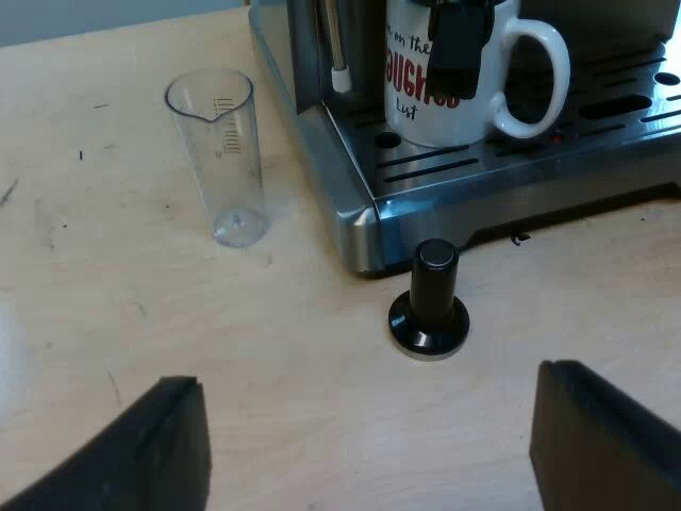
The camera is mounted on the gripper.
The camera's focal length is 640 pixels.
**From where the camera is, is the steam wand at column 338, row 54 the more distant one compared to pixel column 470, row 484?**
Yes

